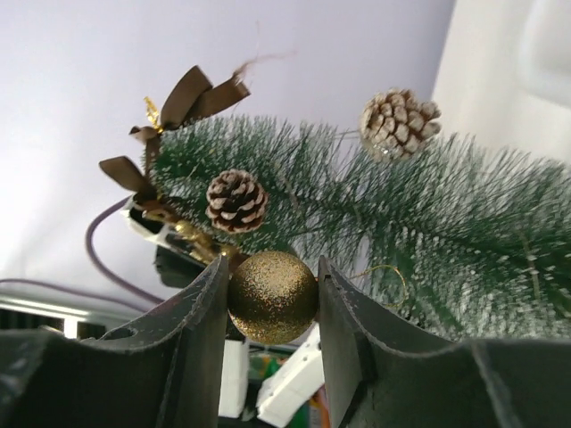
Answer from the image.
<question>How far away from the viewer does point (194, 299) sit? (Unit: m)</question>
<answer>0.096 m</answer>
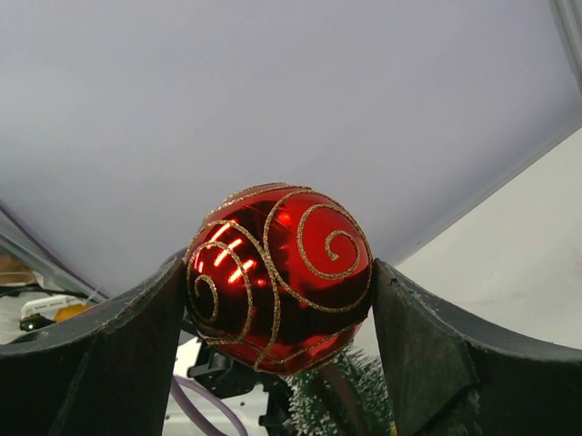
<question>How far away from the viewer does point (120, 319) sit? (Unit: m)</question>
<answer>0.085 m</answer>
